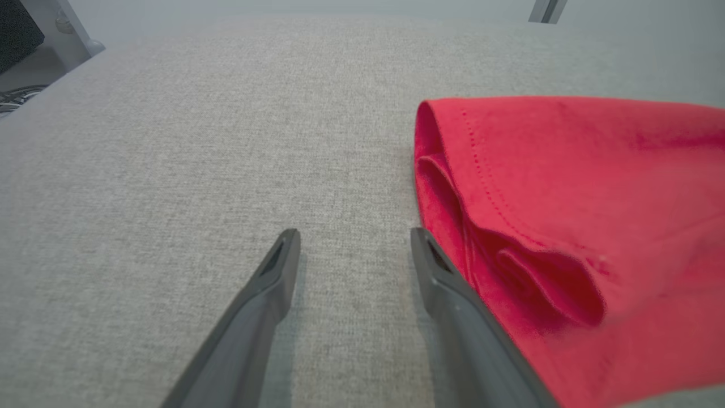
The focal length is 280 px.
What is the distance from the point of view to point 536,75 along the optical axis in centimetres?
19.7

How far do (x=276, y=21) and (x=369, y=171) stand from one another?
257 mm

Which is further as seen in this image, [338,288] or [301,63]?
[301,63]

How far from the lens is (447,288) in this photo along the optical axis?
76mm

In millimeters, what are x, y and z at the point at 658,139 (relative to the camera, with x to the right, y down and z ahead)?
(139, -36, 124)

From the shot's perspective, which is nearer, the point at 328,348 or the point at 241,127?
the point at 328,348

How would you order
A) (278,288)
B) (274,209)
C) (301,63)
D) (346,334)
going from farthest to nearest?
(301,63) > (274,209) > (346,334) > (278,288)

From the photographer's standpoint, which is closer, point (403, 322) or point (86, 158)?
point (403, 322)

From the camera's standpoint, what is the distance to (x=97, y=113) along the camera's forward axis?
18.0cm

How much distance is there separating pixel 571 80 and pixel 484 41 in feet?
0.283

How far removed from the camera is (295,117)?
166 millimetres

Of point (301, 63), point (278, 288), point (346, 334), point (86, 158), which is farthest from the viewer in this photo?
point (301, 63)

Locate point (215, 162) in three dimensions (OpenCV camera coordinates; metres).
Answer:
(-0.078, -0.028, 0.144)

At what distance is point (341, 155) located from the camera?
0.146 metres

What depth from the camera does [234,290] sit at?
105mm

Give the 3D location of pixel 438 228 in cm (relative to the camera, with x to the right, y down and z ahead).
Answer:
(3.1, 0.5, 11.6)

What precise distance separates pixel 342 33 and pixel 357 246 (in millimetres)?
230

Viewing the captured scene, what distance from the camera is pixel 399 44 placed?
0.234 metres

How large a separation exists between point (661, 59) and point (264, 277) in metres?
0.375

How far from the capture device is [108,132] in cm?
16.4

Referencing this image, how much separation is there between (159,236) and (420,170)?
12.1 centimetres

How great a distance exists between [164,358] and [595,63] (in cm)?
33.5

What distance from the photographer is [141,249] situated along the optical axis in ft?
0.379
